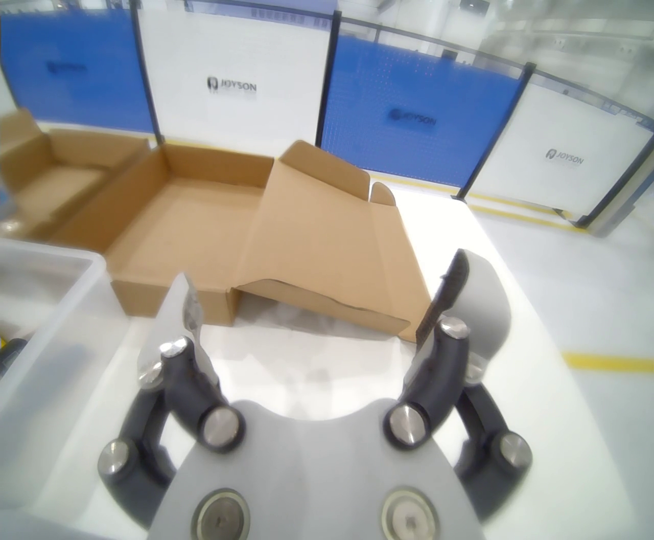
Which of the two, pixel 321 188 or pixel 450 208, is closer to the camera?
pixel 321 188

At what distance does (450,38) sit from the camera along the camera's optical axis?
1675 mm

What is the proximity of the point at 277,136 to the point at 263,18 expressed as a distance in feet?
2.711

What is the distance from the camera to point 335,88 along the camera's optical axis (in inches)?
75.06

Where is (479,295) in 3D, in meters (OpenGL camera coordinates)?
(0.051, -0.011, -0.077)

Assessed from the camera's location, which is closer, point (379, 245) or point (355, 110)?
point (379, 245)

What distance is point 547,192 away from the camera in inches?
97.53

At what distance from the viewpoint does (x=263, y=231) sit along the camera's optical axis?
12.37 inches

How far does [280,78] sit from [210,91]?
0.609 meters

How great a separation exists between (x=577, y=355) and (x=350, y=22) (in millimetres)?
2691

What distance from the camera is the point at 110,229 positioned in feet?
1.124

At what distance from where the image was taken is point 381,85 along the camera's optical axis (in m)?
1.868

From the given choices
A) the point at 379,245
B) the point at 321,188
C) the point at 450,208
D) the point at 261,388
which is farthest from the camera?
the point at 450,208

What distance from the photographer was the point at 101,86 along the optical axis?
1998 millimetres

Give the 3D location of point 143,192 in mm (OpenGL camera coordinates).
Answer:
(-297, 117, -406)

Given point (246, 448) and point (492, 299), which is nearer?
point (246, 448)

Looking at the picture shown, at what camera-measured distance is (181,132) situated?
7.374ft

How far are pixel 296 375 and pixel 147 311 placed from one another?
178 mm

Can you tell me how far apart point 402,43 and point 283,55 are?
889 millimetres

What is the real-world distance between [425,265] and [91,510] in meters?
0.473

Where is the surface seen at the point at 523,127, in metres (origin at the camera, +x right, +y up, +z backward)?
(1.819, 1.197, -2.043)

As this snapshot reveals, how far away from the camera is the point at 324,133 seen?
2.147 meters

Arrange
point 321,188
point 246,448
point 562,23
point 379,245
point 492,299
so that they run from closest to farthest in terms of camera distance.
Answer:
point 246,448, point 492,299, point 379,245, point 321,188, point 562,23
